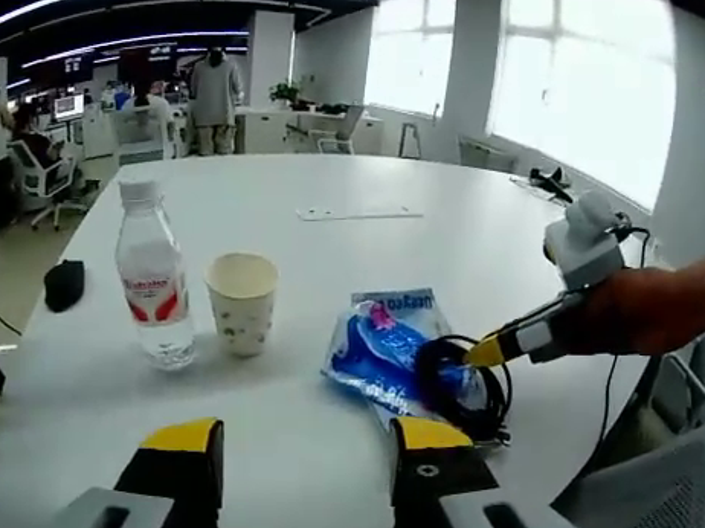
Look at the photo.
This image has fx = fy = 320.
Side to side, the width of the paper cup at pixel (x=241, y=281) is about 0.05 m.
